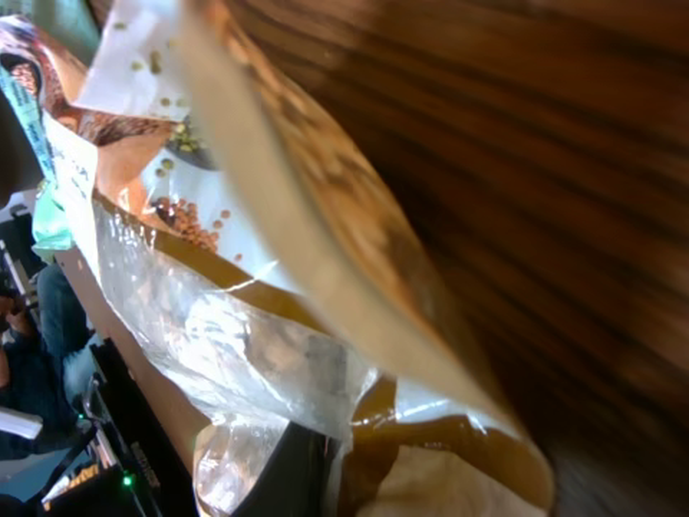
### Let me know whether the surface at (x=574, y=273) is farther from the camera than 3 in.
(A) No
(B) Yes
A

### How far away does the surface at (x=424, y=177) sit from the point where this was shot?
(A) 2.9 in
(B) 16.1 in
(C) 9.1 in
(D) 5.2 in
A

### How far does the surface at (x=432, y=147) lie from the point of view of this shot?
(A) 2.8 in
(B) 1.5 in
A

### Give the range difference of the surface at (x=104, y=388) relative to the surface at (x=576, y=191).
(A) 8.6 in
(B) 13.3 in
B

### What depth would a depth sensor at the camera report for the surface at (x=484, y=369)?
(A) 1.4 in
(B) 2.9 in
B

